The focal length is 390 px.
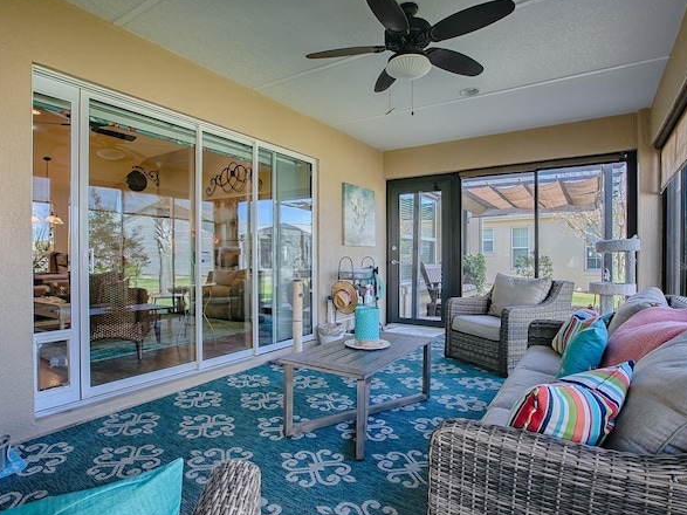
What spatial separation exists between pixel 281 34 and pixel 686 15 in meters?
2.84

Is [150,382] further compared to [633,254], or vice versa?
[633,254]

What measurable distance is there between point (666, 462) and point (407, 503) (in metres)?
1.17

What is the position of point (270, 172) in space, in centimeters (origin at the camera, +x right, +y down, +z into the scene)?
(-82, -95, 439)

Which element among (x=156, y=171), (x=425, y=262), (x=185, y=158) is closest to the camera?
(x=185, y=158)

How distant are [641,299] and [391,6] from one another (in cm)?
226

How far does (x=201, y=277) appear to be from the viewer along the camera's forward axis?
371 cm

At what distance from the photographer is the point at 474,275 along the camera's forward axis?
5.77 metres

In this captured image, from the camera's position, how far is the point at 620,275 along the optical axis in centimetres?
473

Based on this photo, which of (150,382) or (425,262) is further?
(425,262)

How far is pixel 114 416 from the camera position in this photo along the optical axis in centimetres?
270

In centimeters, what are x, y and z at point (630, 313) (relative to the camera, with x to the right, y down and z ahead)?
(163, 32, 217)

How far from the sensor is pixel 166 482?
0.54 meters

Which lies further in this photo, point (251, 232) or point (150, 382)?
point (251, 232)

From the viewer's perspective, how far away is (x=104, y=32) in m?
2.85

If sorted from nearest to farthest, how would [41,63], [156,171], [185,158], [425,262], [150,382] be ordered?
1. [41,63]
2. [150,382]
3. [185,158]
4. [156,171]
5. [425,262]

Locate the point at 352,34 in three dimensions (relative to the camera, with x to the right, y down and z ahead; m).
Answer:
(0.07, -1.70, 3.00)

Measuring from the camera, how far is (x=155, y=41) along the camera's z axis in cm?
312

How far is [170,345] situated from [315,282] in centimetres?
182

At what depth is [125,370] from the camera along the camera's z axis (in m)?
3.25

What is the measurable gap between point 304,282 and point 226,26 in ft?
9.22

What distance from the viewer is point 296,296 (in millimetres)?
4040

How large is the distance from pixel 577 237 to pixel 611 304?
1.06m
